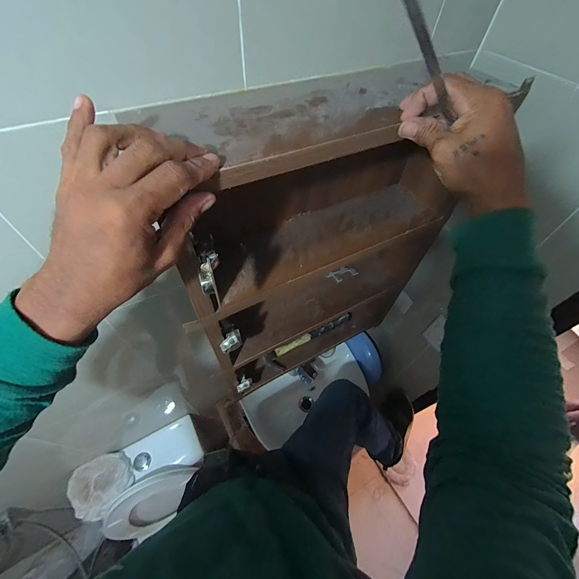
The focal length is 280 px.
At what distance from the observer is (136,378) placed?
1378 mm

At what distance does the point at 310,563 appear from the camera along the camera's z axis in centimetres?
25.2

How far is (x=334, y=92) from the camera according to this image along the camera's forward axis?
0.349 meters

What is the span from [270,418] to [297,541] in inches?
29.98

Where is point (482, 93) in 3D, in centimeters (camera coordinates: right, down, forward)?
(17.3, -17.6, 25.4)

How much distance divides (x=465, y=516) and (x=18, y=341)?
344 millimetres

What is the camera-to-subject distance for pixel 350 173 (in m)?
0.497

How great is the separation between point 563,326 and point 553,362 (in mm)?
415

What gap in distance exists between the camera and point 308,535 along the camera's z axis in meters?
0.305

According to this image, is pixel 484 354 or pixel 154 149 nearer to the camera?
pixel 154 149

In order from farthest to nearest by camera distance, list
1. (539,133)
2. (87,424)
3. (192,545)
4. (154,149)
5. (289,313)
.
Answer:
(87,424) → (289,313) → (539,133) → (192,545) → (154,149)

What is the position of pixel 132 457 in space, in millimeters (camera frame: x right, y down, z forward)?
(-504, 540, 909)

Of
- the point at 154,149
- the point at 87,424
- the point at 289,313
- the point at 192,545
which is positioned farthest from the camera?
the point at 87,424

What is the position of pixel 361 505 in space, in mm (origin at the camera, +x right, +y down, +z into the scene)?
(363, 1088, 1421)

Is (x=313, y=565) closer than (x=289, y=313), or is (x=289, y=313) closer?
(x=313, y=565)

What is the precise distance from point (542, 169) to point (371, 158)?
10.65 inches

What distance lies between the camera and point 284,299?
0.664 metres

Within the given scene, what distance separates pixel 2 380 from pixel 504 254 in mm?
415

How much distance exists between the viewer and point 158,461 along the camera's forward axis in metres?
0.923

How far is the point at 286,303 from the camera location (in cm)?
65.9

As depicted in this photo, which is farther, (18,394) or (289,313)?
(289,313)

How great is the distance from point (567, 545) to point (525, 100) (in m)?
0.551

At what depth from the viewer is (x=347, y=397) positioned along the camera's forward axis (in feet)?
2.366
